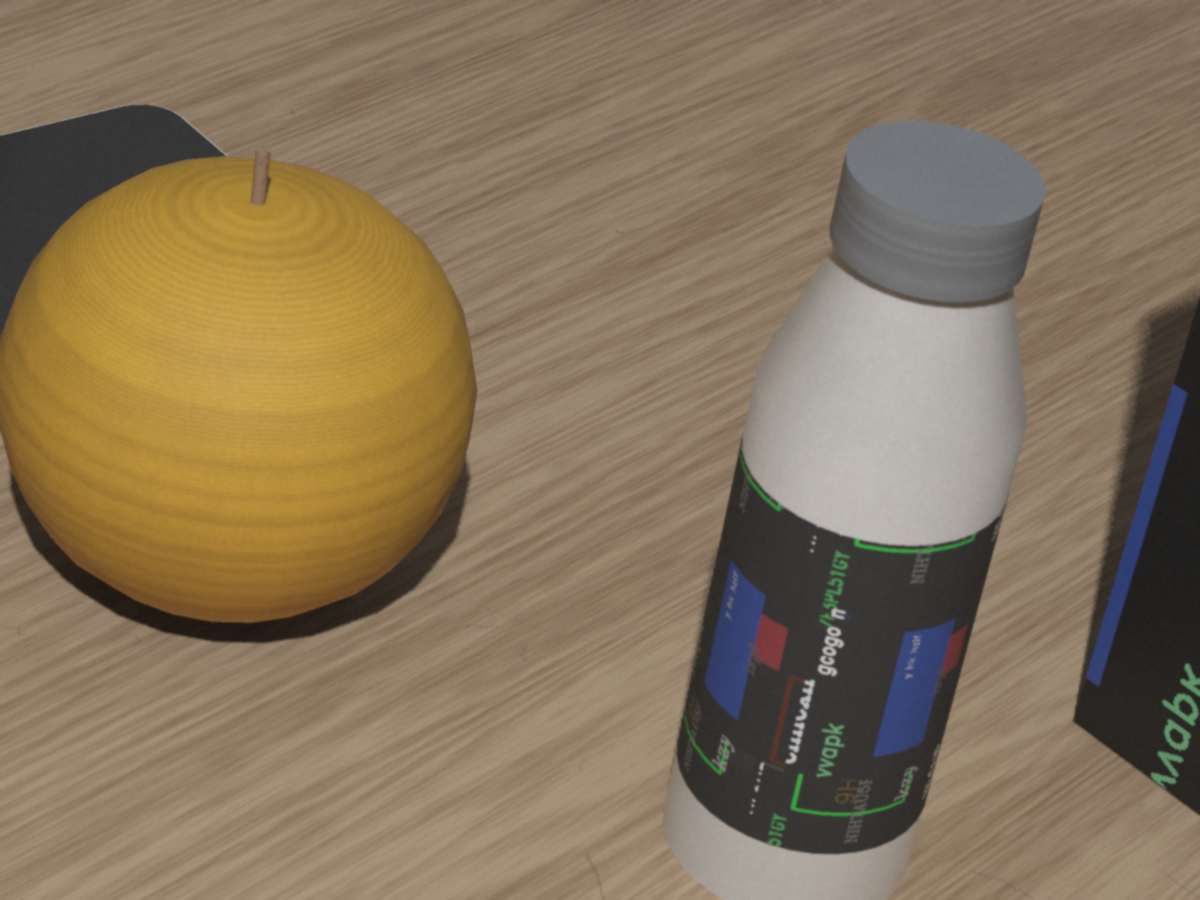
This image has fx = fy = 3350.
- what's the real distance pixel 339,765 to the bottle at 859,527
- 4.4 inches
- what's the real distance pixel 699,583 to pixel 705,569
- 0.2 inches
- what's the real distance pixel 379,543 to pixel 834,763
- 3.5 inches
- what's the real distance pixel 132,597 to pixel 1031,262
- 9.7 inches
- How far from the camera would you say pixel 339,765 is?
- 22.3 inches
- camera-to-pixel 699,583 minus camera-to-pixel 834,763?
- 3.6 inches
- Next: pixel 132,597 or pixel 1031,262, which is closer to the camera?
- Pixel 132,597
